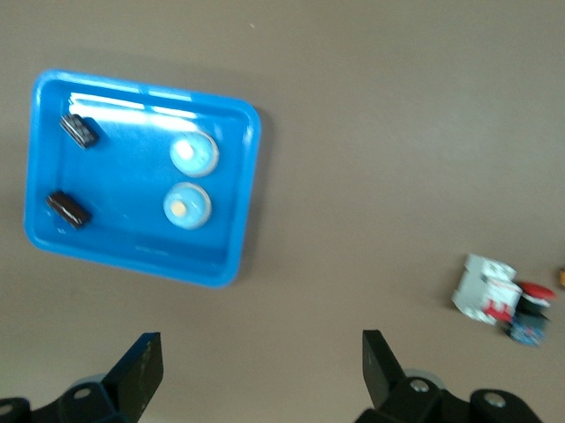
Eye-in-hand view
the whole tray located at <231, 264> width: 32.4 cm.
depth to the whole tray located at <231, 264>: 47.4 cm.
